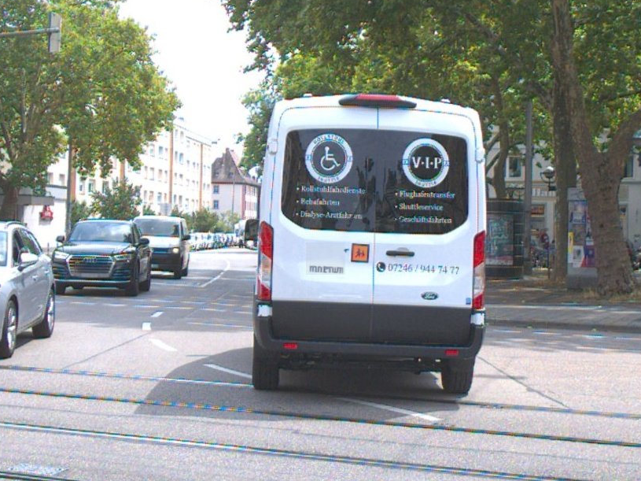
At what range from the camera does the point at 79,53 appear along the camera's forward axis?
2590 inches

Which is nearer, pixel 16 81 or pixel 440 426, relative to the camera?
pixel 440 426

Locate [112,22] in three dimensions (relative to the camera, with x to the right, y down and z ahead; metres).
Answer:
(-11.47, -11.44, 69.46)

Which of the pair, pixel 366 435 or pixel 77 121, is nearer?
pixel 366 435

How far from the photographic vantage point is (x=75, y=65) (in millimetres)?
65355

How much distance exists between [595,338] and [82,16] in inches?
2302

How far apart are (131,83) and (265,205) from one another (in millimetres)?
57619

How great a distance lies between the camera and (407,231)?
1027cm

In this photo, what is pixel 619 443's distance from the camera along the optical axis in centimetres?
899

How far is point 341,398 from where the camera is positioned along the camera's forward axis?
1100 cm

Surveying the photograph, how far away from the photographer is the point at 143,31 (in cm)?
6767

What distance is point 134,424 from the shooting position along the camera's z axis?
9.31 meters

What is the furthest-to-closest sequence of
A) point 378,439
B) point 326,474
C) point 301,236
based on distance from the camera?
point 301,236 > point 378,439 > point 326,474

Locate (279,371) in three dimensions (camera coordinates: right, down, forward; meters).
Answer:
(-0.35, 1.07, 10.93)

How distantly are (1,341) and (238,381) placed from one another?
299cm

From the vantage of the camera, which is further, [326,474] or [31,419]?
[31,419]

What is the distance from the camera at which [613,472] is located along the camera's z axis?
7848mm

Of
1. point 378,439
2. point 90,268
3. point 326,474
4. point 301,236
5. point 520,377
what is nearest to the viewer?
point 326,474

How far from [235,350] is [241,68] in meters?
28.3

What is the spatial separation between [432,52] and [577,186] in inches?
332

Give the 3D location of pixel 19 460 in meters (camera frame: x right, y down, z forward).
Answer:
(-1.88, 1.31, 7.96)

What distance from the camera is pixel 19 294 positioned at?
14.3m

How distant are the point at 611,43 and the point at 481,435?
31032mm
